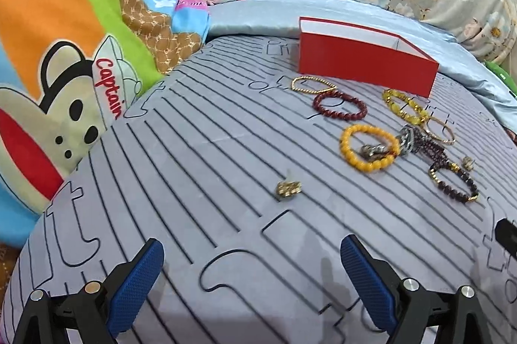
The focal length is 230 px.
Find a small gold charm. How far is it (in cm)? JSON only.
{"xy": [286, 188], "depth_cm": 16.4}
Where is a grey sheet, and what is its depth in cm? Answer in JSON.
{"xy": [253, 319], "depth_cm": 10.7}
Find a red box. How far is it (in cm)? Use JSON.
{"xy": [334, 48], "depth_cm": 27.4}
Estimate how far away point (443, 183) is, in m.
0.16
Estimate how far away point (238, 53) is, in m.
0.38
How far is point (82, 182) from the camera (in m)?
0.17
